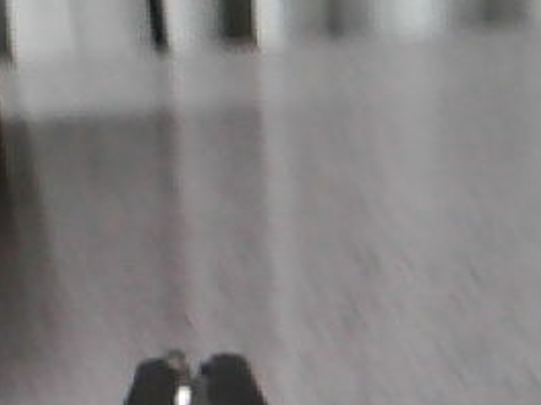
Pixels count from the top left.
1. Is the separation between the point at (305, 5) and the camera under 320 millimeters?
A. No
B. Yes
A
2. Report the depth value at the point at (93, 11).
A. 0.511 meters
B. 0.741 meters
B
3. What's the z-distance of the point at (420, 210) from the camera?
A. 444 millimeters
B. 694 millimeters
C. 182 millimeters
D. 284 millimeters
A
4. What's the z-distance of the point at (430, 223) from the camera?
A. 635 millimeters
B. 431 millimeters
B
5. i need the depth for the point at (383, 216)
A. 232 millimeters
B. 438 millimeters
B
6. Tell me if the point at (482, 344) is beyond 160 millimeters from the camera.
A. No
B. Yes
B
